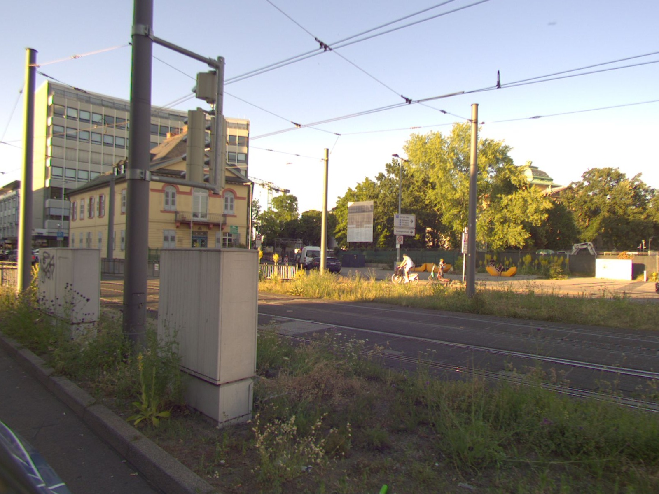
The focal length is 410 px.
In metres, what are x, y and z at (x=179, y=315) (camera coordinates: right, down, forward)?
(-3.49, 1.57, 9.79)

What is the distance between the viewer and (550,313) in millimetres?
10795

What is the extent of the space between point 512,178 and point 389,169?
19.4 m

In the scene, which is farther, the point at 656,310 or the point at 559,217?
the point at 559,217

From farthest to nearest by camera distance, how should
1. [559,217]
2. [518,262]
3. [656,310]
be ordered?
[559,217] → [518,262] → [656,310]

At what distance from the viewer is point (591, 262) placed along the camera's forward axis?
40.1 metres

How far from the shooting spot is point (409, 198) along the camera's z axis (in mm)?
63904

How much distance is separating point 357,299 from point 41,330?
9132 mm

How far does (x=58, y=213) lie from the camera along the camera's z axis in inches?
2669

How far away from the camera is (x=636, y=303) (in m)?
12.4

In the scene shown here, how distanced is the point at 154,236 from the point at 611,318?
125 ft

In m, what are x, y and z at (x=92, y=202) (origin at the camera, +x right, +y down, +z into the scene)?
(-29.05, -5.32, 51.97)

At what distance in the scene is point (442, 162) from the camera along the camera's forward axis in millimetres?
58004

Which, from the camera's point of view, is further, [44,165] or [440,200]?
[44,165]

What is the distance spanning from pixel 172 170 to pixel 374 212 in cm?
3584

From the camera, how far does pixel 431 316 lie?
1027 centimetres

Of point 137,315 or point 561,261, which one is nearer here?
point 137,315

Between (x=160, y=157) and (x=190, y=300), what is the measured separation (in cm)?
3473

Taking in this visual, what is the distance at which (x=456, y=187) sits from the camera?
60.4 metres

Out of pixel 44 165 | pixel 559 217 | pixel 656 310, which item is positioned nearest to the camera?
pixel 656 310

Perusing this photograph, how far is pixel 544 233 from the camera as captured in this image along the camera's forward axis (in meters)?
71.1

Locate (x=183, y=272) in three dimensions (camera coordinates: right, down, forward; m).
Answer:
(-1.31, 0.22, 3.76)

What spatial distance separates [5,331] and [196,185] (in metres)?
4.46
